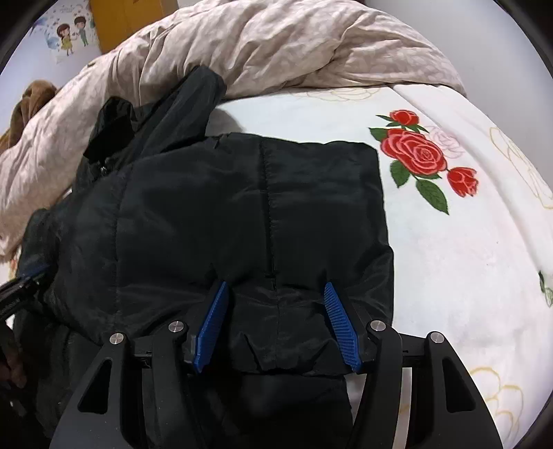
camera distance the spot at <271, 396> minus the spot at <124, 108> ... -19 centimetres
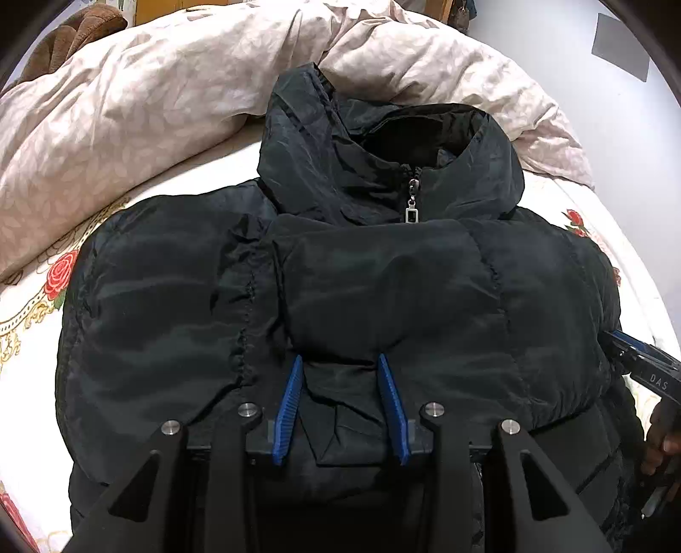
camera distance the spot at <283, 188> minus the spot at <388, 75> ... -11 centimetres
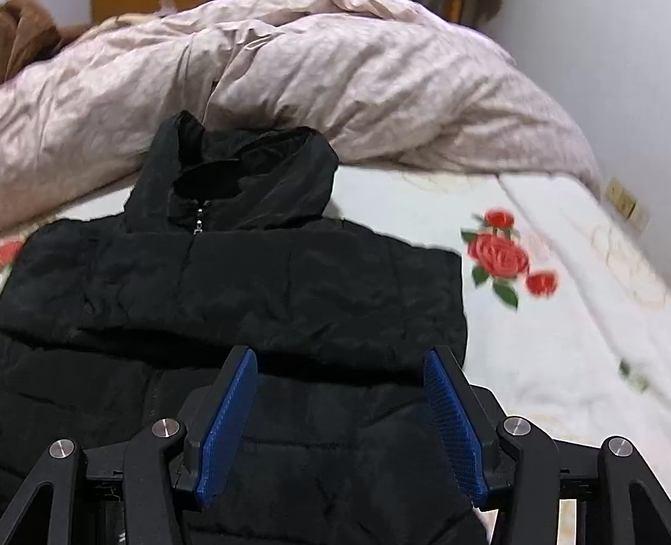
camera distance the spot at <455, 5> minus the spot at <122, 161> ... 117 centimetres
